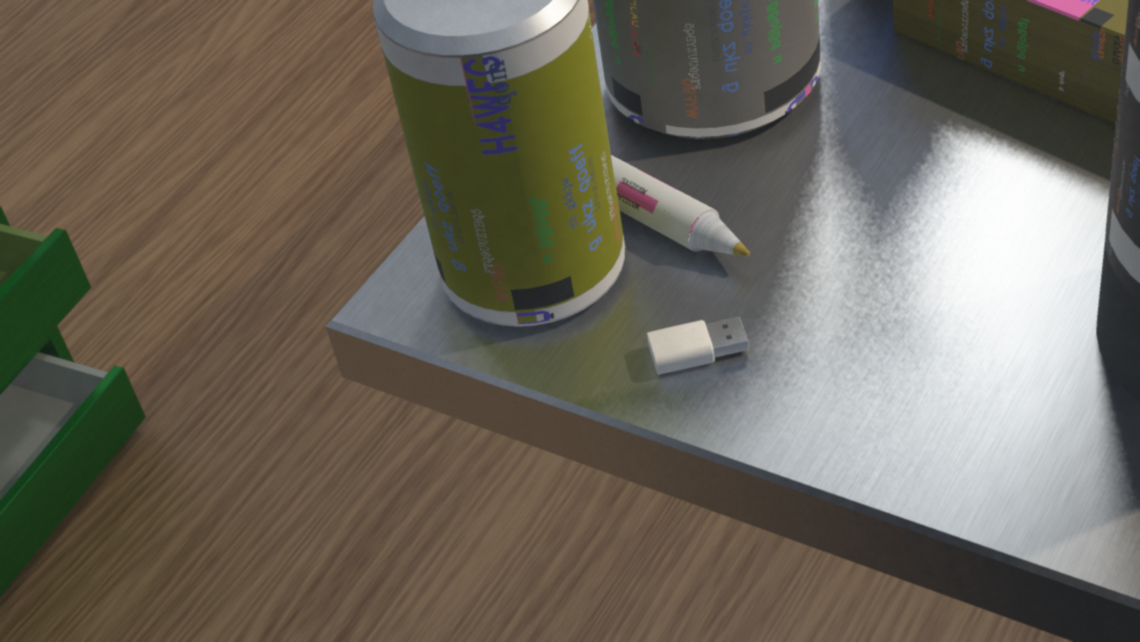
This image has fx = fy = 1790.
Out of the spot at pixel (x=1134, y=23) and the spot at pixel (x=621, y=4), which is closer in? spot at pixel (x=1134, y=23)
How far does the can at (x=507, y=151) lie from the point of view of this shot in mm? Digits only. 556
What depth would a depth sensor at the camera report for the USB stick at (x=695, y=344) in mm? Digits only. 586
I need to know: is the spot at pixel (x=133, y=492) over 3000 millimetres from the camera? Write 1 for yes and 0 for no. 0
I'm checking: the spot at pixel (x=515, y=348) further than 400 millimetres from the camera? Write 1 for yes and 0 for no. 1
